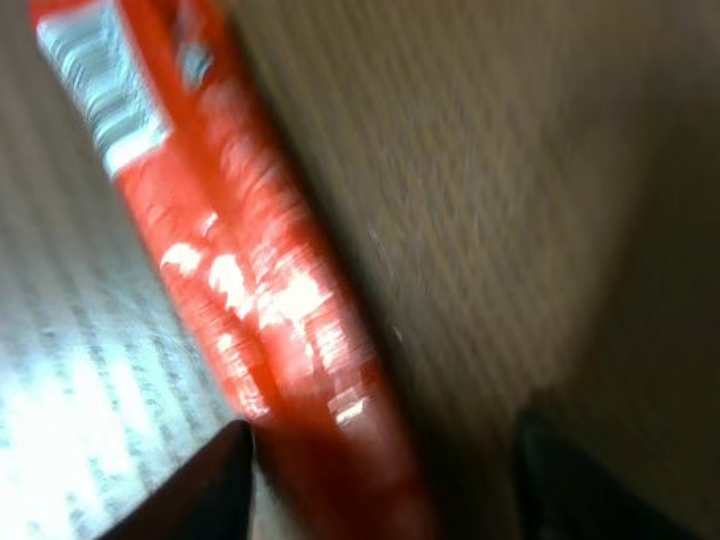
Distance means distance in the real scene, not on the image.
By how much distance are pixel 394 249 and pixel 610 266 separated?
0.145 ft

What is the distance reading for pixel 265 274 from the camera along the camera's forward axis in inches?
3.61

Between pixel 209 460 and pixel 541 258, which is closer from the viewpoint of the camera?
pixel 209 460

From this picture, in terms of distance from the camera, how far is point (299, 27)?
0.10 metres

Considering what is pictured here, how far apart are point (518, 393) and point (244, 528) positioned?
0.06 m

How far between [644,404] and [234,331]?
83mm

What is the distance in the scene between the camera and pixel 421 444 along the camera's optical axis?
10.3cm

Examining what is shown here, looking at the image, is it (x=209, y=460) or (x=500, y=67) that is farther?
(x=500, y=67)

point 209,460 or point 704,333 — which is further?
point 704,333

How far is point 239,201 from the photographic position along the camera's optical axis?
0.09 m

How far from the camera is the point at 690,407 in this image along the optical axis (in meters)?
0.10

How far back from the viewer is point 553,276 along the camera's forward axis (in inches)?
4.08

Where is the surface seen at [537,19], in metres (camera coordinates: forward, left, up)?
(0.104, -0.036, 0.051)

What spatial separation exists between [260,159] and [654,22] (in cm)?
8.5

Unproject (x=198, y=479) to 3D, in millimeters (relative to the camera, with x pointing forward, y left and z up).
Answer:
(73, 23, -30)

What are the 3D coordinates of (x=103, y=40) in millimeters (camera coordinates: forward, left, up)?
(96, 48, 43)

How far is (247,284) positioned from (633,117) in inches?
3.31

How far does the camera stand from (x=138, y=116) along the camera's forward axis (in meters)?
0.09

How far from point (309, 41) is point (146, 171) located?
0.136 ft

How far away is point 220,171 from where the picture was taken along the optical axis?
93 mm

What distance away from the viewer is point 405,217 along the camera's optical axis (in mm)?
104
